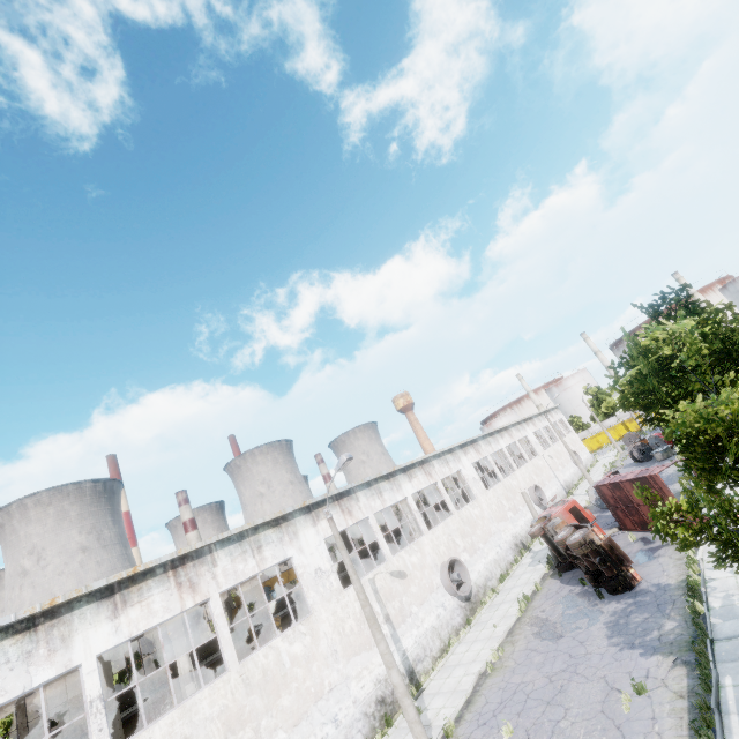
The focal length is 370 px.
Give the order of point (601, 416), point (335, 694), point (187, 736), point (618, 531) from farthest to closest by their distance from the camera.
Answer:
point (601, 416) → point (618, 531) → point (335, 694) → point (187, 736)

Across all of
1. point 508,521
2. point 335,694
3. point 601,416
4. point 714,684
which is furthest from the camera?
point 601,416

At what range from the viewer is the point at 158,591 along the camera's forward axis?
1366cm

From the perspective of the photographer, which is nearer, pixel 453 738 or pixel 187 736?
pixel 187 736

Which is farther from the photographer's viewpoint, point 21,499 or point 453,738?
point 21,499

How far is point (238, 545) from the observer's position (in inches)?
645

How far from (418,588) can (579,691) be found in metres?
10.2

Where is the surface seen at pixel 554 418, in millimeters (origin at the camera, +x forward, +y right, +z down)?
(56094, 28135, 7450)

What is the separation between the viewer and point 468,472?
105 feet

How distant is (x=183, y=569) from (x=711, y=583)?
67.3 feet

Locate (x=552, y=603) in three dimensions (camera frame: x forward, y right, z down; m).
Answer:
(19.30, 9.56, 12.21)

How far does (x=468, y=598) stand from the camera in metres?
23.5

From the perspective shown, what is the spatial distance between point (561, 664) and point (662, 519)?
32.4 feet

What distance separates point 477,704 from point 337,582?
7.47 m

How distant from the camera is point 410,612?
794 inches

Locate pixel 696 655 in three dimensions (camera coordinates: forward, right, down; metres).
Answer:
(10.97, 9.72, 8.48)

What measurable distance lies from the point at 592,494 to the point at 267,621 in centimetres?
2865

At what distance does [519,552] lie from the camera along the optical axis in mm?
30031

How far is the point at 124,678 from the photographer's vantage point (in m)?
30.9

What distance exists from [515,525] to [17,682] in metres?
31.5

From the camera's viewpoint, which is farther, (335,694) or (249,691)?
(335,694)

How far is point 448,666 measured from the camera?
18391mm

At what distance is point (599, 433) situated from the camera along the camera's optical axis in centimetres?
6869
